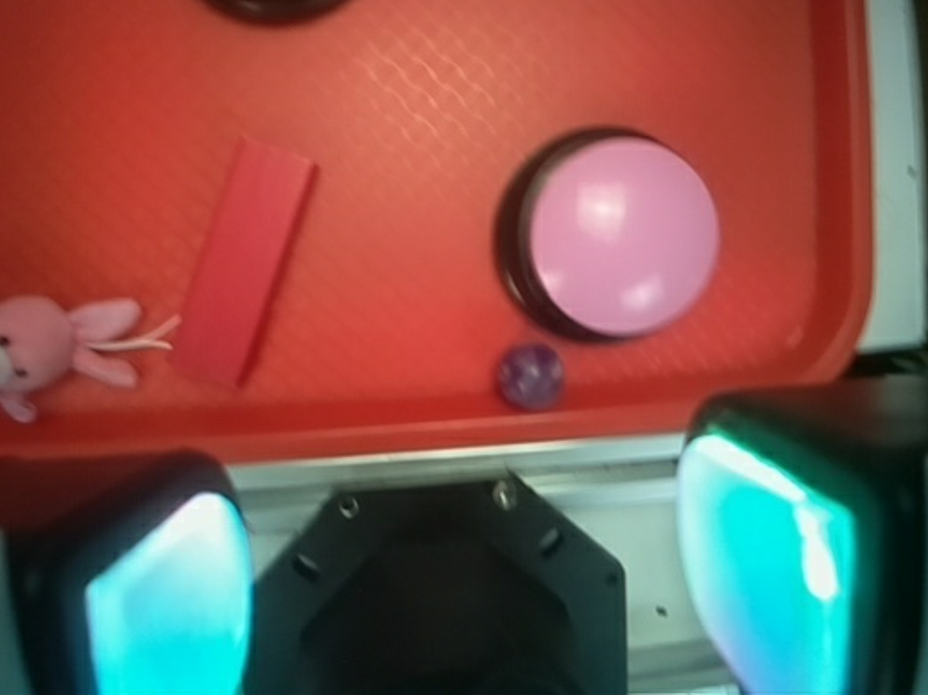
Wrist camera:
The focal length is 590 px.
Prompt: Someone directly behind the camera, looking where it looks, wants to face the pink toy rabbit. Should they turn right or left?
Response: left

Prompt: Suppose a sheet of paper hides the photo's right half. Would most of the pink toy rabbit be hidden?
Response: no

